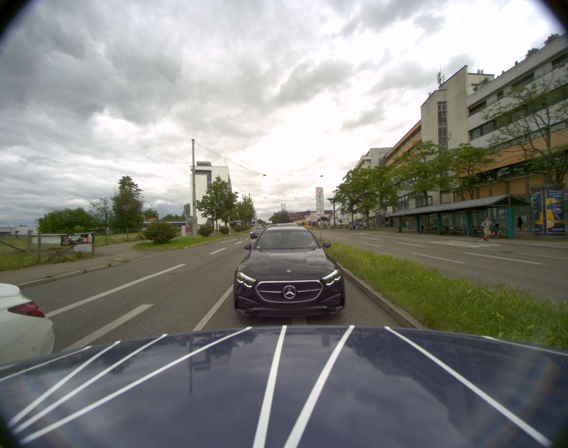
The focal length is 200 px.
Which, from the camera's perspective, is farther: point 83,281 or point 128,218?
point 128,218

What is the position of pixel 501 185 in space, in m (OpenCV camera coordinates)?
(27.30, -5.14, 25.10)

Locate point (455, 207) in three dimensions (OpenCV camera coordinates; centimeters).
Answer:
(1681, -182, 1966)

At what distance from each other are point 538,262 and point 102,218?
208 feet

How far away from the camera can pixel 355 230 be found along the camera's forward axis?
1547 inches

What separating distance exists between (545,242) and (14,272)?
29.4 m

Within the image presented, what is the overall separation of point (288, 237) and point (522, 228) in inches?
1262

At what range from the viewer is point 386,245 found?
50.4 feet

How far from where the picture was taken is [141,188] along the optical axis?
55713mm

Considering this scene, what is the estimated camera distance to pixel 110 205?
44.6m

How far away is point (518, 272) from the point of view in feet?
22.5

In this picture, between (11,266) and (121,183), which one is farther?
(121,183)

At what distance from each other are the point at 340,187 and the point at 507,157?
2485 centimetres

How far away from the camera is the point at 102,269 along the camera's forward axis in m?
7.96

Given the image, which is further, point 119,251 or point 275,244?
point 119,251

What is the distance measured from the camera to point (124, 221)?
152ft

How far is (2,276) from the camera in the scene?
269 inches

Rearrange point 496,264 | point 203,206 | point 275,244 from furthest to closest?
point 203,206 > point 496,264 > point 275,244

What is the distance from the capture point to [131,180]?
51426mm

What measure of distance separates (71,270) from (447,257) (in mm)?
16783

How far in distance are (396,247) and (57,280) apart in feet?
55.2

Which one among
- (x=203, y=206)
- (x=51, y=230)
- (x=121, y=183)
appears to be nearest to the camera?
(x=203, y=206)

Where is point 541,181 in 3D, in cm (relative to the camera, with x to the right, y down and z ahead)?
(2770, -486, 2155)
